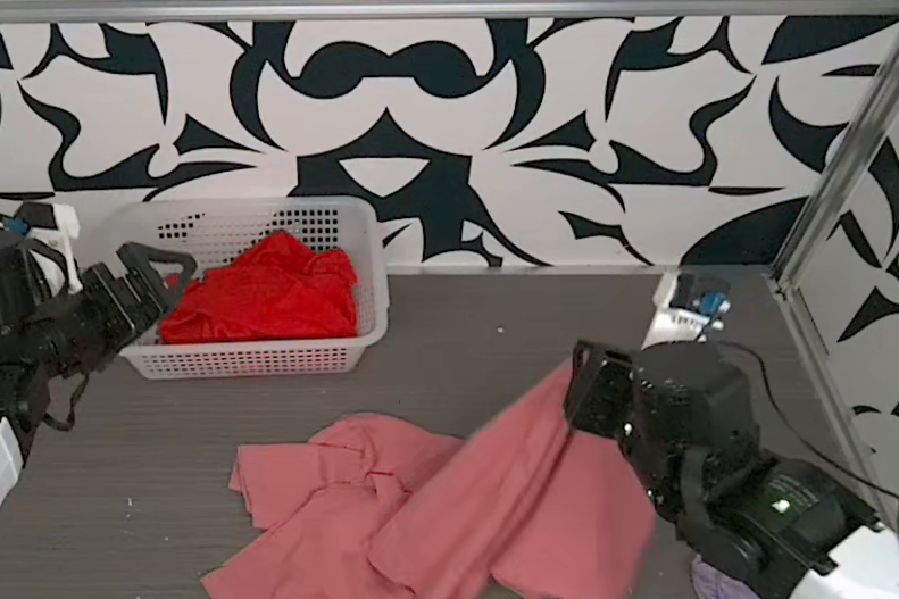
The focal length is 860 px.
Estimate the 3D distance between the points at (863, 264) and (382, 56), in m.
0.68
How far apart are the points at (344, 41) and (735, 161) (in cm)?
55.1
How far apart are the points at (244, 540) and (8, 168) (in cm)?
59.3
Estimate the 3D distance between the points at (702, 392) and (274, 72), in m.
0.71
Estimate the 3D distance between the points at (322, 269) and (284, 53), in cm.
28.4
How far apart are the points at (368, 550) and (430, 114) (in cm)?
54.7
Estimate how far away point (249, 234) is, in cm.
120.9
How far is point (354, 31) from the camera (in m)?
1.00
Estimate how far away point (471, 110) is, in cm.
109.0
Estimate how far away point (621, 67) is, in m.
1.04
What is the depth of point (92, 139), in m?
1.11
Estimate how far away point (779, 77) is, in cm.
105.2
